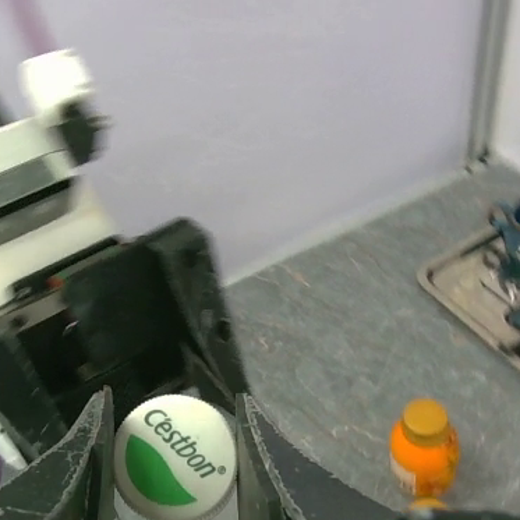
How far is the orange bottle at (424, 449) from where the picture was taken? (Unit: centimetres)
~50.5 centimetres
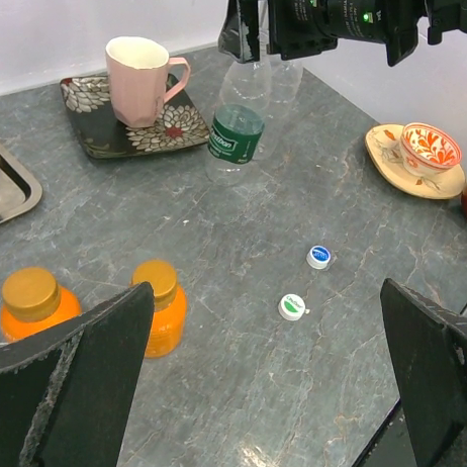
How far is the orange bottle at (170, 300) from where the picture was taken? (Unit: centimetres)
~36.0 centimetres
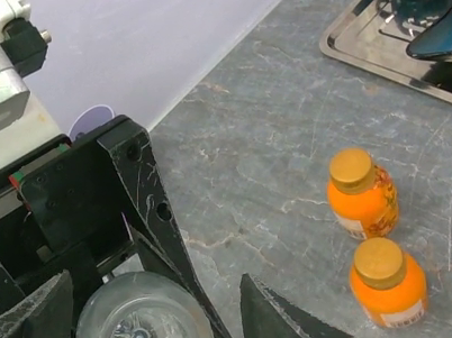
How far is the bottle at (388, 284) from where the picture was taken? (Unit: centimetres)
~36.8 centimetres
